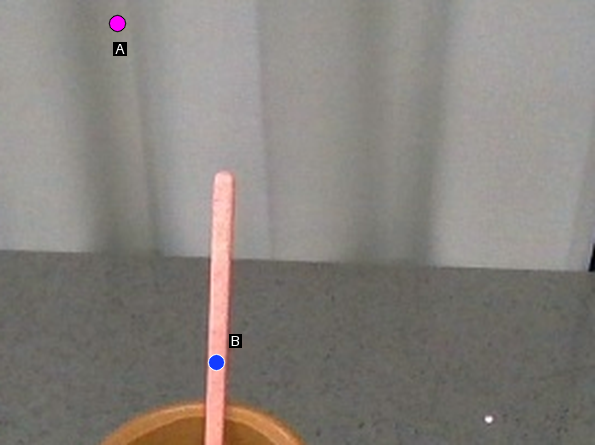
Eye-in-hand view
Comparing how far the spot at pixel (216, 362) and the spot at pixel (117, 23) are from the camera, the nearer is the spot at pixel (216, 362).
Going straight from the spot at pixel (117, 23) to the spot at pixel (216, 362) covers 0.366m.
